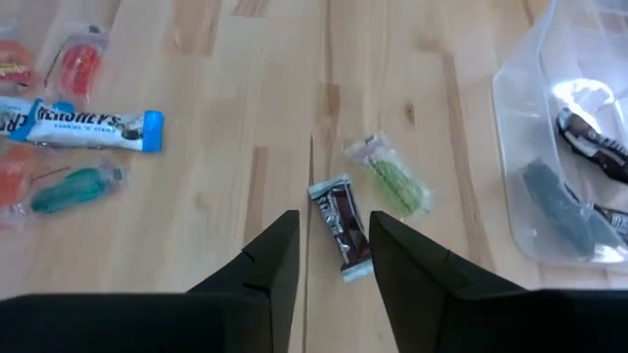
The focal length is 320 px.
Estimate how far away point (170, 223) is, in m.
0.219
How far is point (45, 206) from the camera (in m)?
0.204
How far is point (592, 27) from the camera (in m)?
0.332
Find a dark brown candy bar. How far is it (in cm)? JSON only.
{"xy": [330, 192], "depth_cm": 23.0}
